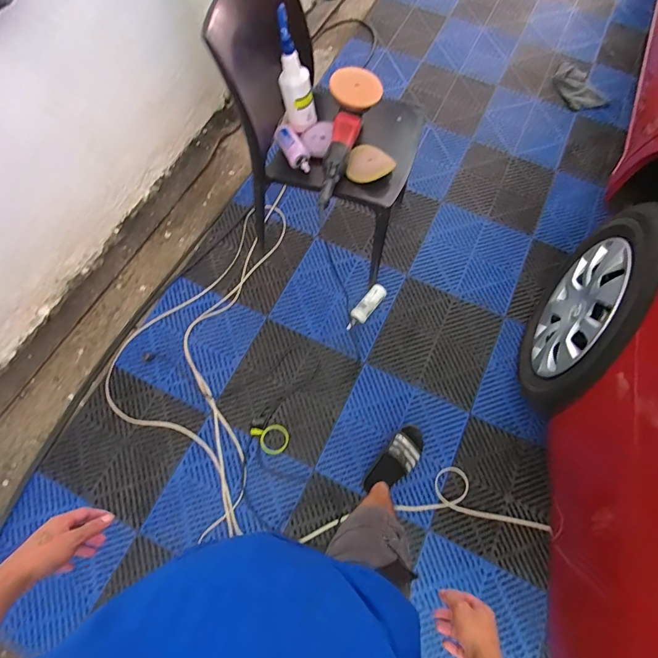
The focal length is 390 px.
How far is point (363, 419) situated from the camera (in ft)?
4.30

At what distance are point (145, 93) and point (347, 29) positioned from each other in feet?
3.94

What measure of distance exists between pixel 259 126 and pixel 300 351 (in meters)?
0.73

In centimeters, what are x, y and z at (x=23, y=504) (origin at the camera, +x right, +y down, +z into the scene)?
(-94.6, 54.3, 121.4)

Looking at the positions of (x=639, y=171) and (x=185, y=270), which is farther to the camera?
(x=185, y=270)

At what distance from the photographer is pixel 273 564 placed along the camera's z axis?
0.33 meters

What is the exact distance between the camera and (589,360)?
947mm

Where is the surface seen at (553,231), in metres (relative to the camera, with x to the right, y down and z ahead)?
(0.905, -0.391, 1.578)

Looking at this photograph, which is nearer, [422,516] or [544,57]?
[422,516]

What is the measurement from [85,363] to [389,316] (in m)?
1.11

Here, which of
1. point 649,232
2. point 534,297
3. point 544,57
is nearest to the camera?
point 649,232

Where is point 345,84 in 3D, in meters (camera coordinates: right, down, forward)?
(0.045, -0.672, 1.081)

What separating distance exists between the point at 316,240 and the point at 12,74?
1038 millimetres

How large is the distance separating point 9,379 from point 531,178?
2180 mm

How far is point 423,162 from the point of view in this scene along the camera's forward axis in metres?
1.71

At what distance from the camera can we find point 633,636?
0.60m

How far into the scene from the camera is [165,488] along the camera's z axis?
1237mm

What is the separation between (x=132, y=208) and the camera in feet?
5.30

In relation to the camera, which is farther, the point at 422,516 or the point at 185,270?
the point at 185,270

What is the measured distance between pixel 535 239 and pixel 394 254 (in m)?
0.57

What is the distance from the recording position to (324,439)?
1.28 m

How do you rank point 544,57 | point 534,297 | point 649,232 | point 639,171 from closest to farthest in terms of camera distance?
1. point 649,232
2. point 639,171
3. point 534,297
4. point 544,57

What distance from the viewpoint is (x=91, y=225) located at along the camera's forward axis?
149.9 cm
